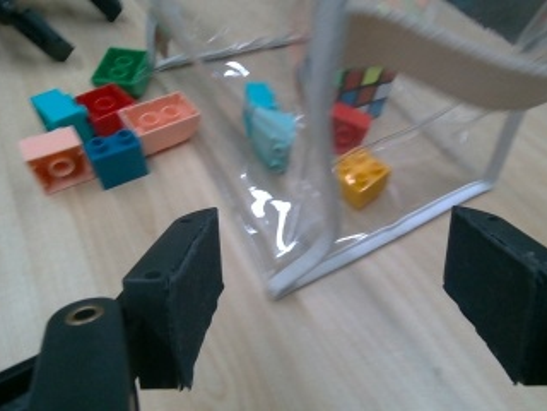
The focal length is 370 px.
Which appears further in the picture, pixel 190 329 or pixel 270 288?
pixel 270 288

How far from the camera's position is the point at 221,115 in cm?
31.1

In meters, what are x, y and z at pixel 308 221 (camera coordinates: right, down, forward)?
(0.024, 0.011, 0.252)

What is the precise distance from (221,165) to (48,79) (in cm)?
17.2

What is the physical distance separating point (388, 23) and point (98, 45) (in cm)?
34.1

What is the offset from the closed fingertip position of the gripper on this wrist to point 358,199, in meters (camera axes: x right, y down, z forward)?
(0.041, -0.013, 0.141)

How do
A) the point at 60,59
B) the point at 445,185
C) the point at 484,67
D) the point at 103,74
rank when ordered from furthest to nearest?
the point at 60,59, the point at 103,74, the point at 445,185, the point at 484,67

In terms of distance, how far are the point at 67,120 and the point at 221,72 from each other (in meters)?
0.14

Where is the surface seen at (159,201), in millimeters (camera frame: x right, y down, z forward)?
(-75, -3, 253)

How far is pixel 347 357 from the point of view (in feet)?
0.65

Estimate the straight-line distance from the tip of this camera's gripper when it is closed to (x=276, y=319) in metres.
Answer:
0.11

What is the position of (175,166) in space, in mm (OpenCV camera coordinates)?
(-70, -28, 273)

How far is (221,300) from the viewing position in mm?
214

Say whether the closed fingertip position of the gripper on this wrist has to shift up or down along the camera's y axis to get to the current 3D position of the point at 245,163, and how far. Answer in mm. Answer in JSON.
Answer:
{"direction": "up", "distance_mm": 40}

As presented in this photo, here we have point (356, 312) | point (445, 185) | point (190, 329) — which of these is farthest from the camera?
point (445, 185)

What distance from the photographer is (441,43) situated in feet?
0.33

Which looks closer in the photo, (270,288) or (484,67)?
(484,67)

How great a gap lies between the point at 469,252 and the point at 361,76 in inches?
8.81

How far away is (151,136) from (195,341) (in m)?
0.21

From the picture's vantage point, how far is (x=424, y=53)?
0.11 meters

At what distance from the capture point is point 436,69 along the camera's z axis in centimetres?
11.0

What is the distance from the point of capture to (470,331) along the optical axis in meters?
0.21

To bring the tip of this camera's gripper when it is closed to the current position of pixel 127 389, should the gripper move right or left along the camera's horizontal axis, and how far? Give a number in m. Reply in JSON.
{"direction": "left", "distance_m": 0.037}

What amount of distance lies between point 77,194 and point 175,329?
214 mm

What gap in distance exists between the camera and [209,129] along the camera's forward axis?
0.984 feet

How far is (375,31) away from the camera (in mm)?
102

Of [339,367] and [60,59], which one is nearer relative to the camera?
[339,367]
